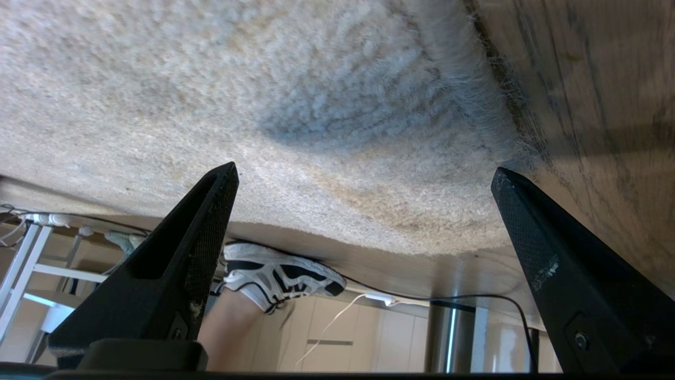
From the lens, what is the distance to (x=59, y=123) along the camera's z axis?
20.3 cm

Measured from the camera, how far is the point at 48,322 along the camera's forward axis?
137.0 centimetres

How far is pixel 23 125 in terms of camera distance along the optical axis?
8.67 inches
